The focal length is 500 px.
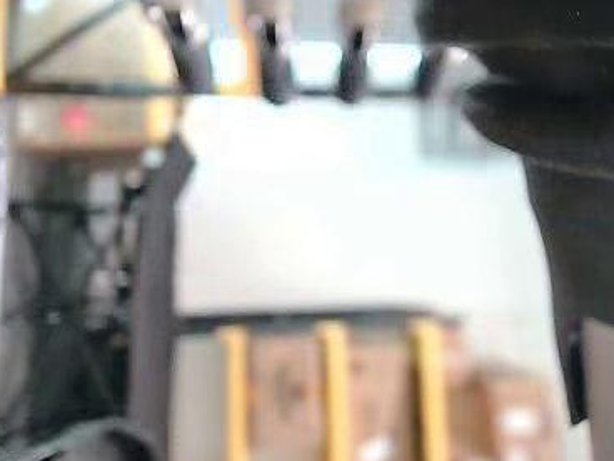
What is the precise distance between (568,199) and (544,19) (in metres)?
0.02

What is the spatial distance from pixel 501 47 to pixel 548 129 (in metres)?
0.01

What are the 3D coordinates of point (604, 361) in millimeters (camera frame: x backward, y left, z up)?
(-69, -39, -17)

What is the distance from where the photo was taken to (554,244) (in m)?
0.07

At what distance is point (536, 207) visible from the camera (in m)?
0.07

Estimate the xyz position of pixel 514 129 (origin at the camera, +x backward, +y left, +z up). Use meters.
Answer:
(-0.058, -0.024, 0.012)

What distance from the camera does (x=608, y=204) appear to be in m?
0.06

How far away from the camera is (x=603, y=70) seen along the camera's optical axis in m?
0.05

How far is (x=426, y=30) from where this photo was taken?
6.1 cm

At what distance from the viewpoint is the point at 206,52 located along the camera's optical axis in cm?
16.3

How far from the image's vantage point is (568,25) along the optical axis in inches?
1.83

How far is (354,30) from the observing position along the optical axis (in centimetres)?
14.7

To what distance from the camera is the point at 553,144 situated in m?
0.06

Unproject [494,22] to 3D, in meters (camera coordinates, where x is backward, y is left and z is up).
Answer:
(-0.052, -0.020, 0.022)
